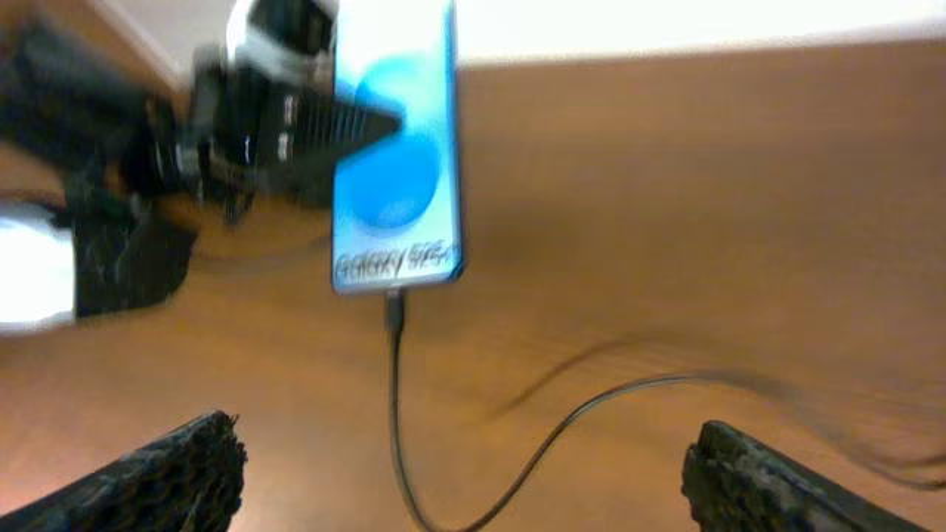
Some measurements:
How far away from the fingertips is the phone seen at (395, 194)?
~17 cm
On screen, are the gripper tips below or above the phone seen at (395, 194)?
below
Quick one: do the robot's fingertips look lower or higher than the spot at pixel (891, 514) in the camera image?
higher
